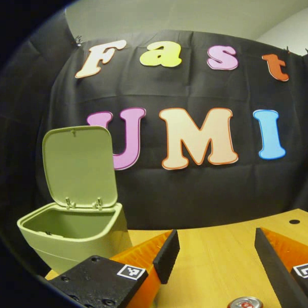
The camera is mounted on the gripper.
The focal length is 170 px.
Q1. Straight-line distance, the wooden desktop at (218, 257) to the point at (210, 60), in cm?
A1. 101.0 cm.

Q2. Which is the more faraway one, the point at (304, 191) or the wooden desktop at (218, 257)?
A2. The point at (304, 191).

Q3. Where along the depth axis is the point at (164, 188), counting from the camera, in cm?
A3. 68.8 cm.

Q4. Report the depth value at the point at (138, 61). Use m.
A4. 0.739 m.

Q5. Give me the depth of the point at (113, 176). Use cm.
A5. 34.9 cm.

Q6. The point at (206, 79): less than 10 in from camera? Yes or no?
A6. No.

